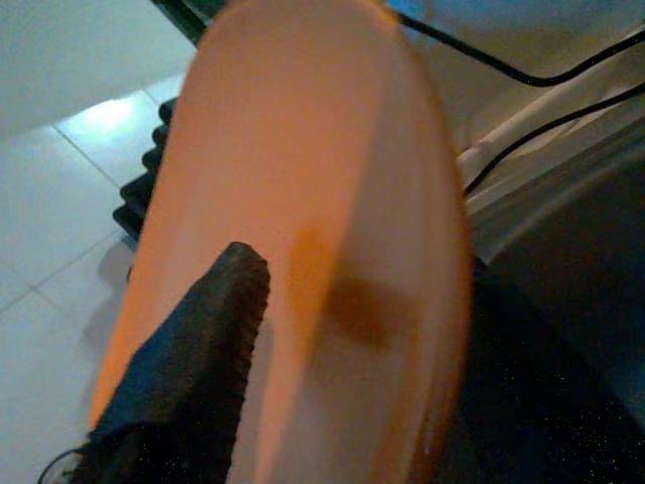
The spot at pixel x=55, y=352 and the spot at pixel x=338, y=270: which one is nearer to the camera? spot at pixel x=338, y=270
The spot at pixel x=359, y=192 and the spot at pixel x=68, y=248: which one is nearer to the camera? spot at pixel x=359, y=192
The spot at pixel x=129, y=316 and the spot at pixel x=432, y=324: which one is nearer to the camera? spot at pixel x=432, y=324
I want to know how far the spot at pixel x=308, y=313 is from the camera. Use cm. 12
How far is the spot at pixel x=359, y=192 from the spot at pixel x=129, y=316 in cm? 19
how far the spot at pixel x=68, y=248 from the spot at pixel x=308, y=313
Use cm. 86
